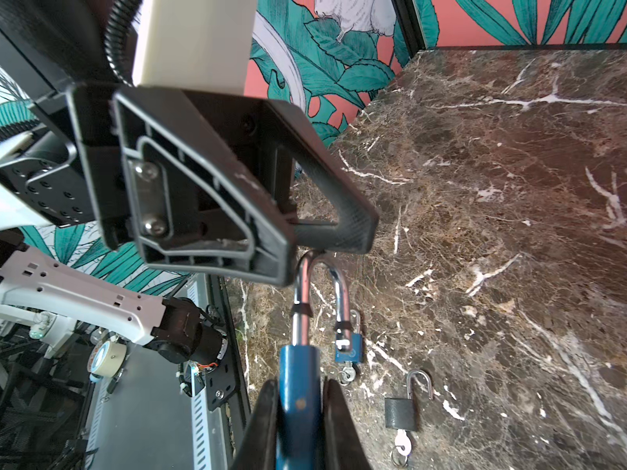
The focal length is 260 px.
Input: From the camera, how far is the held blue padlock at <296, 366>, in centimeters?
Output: Approximately 7.9 cm.
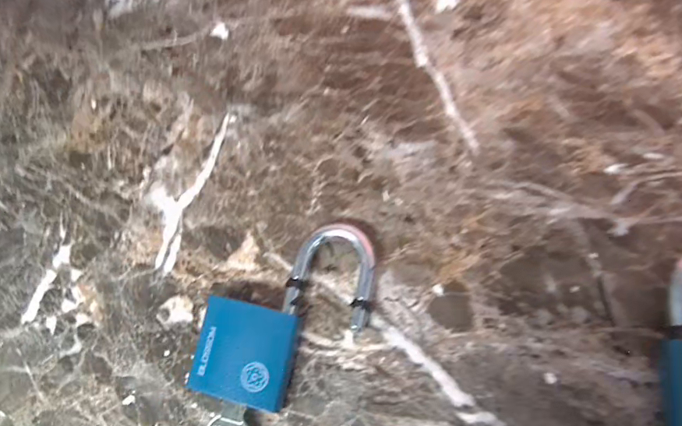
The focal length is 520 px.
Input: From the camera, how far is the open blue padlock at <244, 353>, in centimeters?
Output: Approximately 18.5 cm.
